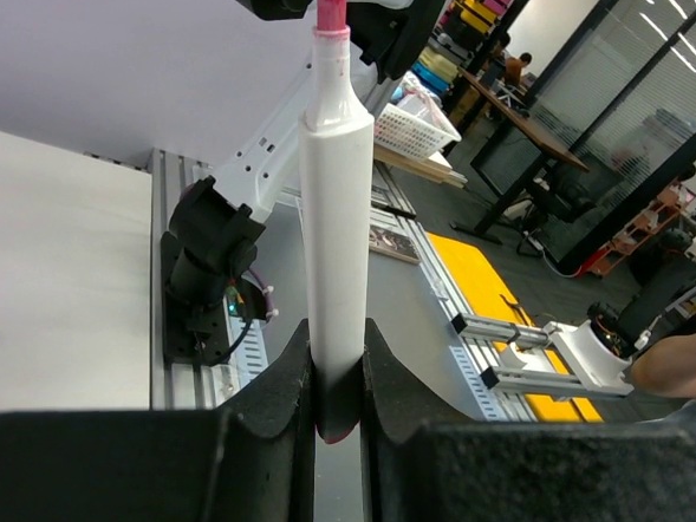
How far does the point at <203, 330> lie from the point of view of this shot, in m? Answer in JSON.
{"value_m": 0.505}

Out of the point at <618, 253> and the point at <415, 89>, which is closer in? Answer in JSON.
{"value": "point at <415, 89>"}

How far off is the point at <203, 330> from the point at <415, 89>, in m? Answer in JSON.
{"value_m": 0.793}

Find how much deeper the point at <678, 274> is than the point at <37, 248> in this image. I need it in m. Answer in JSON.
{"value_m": 0.355}

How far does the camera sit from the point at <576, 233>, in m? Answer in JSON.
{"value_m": 4.395}

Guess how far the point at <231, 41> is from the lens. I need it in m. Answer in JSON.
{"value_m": 0.665}

